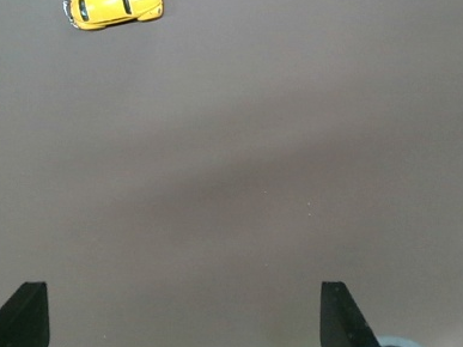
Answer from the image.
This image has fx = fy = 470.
I can touch the car located at (114, 4) with my fingertips by moving 10.5 cm left, 15.7 cm up and 37.5 cm forward.
